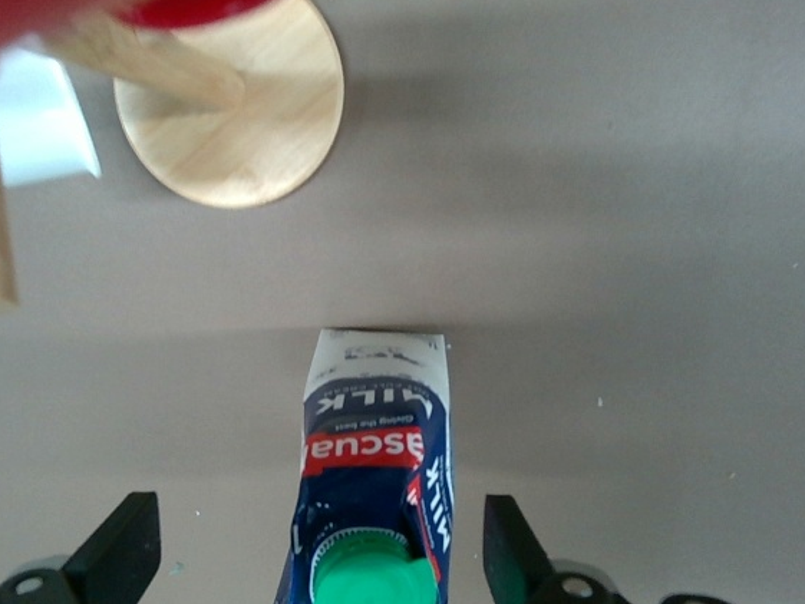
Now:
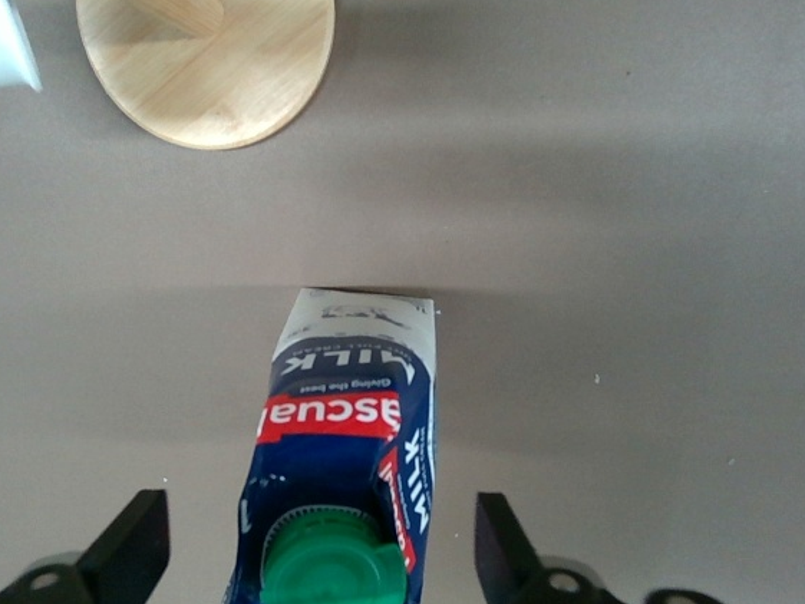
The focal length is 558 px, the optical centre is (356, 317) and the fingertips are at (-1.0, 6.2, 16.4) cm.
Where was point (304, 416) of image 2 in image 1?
[341, 451]
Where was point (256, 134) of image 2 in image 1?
[276, 192]
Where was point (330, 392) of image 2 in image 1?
[361, 429]
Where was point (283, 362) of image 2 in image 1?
[315, 402]
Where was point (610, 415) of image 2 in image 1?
[614, 435]
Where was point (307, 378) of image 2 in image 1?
[339, 416]
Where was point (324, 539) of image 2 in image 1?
[364, 557]
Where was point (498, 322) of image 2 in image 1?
[504, 352]
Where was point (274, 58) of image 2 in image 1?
[291, 125]
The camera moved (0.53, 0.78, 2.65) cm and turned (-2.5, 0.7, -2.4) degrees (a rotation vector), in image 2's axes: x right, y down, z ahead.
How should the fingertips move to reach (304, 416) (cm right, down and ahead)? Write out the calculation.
In image 1: (341, 451)
Lens distortion: small
Without the rotation = (341, 451) rotated by (2.5, -0.7, 2.4) degrees = (329, 425)
Disparity in x = 329 - 304 = 25 px
Pixels from centre = 329 - 356 = -27 px
Depth = (focal length * move right - pixels from centre * move ahead) / disparity = (558 * 0.53 - (-27) * 2.65) / 25 = (295.74 - (-71.55)) / 25 = 367.29 / 25 = 14.7 cm
Right of the camera = (x - centre x) * depth / focal length = (304 - 356) * 14.7 / 558 = -1.4 cm
Down from the camera = (y - centre y) * depth / focal length = (416 - 317) * 14.7 / 558 = 2.6 cm
Offset = (right, down, depth) - fingertips = (-1.4, 2.6, 14.7) - (-1.0, 6.2, 16.4) = (-0.4, -3.6, -1.7) cm
Between the fingers? no
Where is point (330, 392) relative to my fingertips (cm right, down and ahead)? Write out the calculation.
In image 1: (361, 429)
Lens distortion: small
Without the rotation = (361, 429) rotated by (2.5, -0.7, 2.4) degrees = (350, 404)
Disparity in x = 350 - 330 = 20 px
Pixels from centre = 350 - 356 = -6 px
Depth = (focal length * move right - pixels from centre * move ahead) / disparity = (558 * 0.53 - (-6) * 2.65) / 20 = (295.74 - (-15.9)) / 20 = 311.64 / 20 = 15.6 cm
Right of the camera = (x - centre x) * depth / focal length = (330 - 356) * 15.6 / 558 = -0.7 cm
Down from the camera = (y - centre y) * depth / focal length = (392 - 317) * 15.6 / 558 = 2.1 cm
Offset = (right, down, depth) - fingertips = (-0.7, 2.1, 15.6) - (-1.0, 6.2, 16.4) = (0.3, -4.1, -0.8) cm
Between the fingers? no
